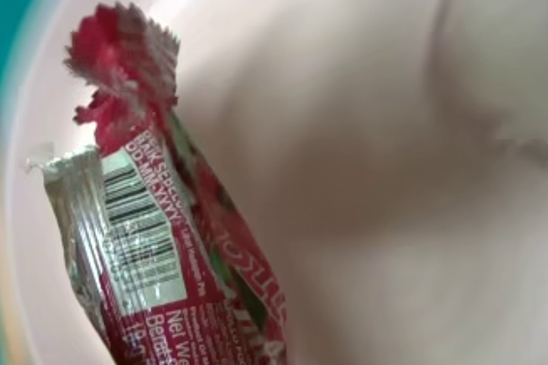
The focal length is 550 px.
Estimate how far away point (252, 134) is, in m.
0.126
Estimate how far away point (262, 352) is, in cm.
9.0
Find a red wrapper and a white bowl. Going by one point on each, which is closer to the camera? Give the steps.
Red wrapper: at (191, 317), depth ~ 9.0 cm
White bowl: at (426, 240), depth ~ 12.2 cm
Comparison: 9.0 < 12.2
Answer: red wrapper
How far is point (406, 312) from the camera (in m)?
0.127
